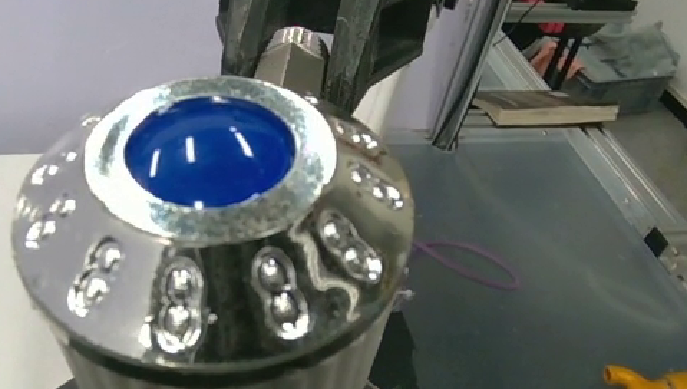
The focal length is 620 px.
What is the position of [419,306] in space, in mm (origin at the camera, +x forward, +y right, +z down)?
(720, 84, 128)

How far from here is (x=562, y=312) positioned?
759mm

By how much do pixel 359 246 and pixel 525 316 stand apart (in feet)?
2.368

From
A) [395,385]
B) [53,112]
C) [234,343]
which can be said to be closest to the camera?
[234,343]

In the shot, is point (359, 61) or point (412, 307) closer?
point (359, 61)

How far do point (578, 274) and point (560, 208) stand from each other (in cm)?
12.4

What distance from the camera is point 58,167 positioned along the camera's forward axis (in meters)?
0.067

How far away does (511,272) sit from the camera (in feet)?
2.605

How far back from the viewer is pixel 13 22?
73.1 cm

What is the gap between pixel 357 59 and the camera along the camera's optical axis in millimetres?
174

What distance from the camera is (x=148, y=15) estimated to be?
2.538 ft

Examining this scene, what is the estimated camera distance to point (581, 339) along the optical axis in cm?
73.1

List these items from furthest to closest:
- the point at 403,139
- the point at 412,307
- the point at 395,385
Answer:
the point at 403,139, the point at 412,307, the point at 395,385

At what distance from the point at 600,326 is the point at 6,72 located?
794mm

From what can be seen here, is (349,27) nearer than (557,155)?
Yes

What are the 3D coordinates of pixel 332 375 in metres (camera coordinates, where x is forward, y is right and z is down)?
(0.064, -0.001, 0.019)

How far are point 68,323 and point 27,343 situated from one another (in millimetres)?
620

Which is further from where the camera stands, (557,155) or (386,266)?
(557,155)

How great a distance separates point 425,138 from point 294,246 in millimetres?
925

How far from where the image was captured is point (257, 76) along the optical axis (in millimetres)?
165

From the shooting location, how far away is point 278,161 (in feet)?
0.221

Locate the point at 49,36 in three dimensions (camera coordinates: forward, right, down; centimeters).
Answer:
(75.5, -36.9, -19.9)
